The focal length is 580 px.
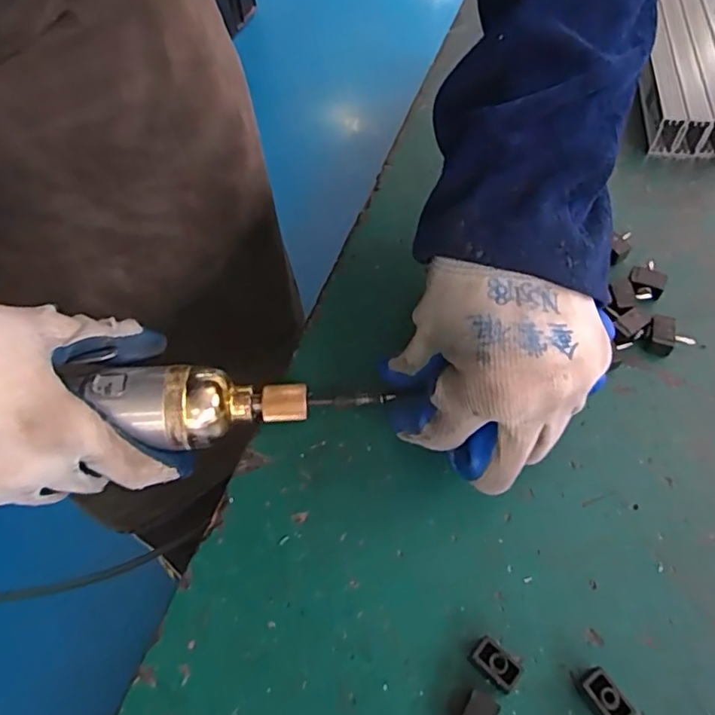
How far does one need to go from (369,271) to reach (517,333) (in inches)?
5.81

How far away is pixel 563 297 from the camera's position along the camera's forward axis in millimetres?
223

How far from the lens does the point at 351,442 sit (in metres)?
0.291

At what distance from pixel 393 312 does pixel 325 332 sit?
0.040 meters

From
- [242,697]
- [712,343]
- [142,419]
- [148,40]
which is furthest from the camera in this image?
[148,40]

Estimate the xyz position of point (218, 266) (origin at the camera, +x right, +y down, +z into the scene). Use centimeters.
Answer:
(-12.3, -8.1, 51.3)

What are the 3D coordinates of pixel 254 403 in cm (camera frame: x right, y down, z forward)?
(-5.0, 2.2, 28.5)

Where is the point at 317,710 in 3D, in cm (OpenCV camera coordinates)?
(-1.5, 13.8, 23.3)

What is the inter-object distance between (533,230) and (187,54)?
11.30 inches

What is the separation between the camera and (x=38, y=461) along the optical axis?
0.240m

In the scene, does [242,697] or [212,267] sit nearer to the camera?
[242,697]

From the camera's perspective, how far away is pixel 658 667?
232 millimetres

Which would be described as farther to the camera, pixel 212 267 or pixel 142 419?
pixel 212 267

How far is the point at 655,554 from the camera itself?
10.00 inches

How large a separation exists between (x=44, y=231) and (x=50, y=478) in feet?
0.728

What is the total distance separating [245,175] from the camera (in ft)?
1.571

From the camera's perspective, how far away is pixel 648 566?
9.93 inches

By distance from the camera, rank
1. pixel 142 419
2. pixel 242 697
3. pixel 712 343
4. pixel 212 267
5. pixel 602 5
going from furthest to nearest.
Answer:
1. pixel 212 267
2. pixel 712 343
3. pixel 142 419
4. pixel 242 697
5. pixel 602 5

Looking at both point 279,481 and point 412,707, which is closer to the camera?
point 412,707

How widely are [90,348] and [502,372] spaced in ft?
0.618

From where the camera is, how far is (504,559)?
0.844 ft

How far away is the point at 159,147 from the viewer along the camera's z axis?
39.7cm

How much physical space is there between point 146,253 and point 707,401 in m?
0.406
